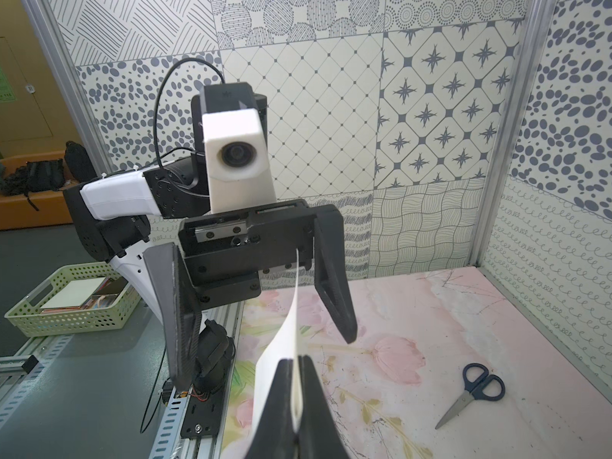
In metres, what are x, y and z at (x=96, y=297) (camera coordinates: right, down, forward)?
(-0.620, 0.188, 0.730)

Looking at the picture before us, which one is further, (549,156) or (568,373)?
(549,156)

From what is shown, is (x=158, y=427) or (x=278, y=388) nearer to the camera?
(x=278, y=388)

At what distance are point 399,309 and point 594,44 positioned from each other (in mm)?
621

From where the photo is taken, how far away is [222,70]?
56.0 cm

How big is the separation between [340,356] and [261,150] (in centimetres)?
56.4

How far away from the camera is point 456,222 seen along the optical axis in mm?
808

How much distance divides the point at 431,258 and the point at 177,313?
2.860 ft

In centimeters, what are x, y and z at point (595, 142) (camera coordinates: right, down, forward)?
(54.2, -15.2, 50.8)

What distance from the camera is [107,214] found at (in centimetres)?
37.9

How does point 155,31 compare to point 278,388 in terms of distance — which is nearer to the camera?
point 278,388

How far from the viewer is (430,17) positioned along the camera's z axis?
558mm

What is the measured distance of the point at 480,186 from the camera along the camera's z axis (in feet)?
2.489

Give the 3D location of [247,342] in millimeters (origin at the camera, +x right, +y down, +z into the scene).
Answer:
(-148, 263, 644)

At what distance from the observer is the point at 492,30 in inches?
22.95

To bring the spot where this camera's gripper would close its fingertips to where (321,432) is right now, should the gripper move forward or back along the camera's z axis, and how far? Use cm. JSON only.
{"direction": "back", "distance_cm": 3.4}

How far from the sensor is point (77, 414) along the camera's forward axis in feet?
1.694

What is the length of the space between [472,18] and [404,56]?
15.4 centimetres

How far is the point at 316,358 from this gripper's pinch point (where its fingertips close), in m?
0.550

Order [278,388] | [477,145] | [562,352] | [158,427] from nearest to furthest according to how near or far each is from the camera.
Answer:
[278,388], [158,427], [562,352], [477,145]

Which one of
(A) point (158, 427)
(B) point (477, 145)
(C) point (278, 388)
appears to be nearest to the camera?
(C) point (278, 388)

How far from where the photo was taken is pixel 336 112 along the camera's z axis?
62.4 centimetres

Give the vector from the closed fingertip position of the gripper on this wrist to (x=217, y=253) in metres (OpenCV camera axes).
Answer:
(-0.062, -0.032, 0.094)

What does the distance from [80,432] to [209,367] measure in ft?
0.958

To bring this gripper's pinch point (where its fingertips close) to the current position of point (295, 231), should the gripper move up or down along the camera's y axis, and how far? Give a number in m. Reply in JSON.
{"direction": "up", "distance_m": 0.048}

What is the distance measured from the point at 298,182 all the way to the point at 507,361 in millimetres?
597

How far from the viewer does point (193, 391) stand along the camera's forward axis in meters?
0.530
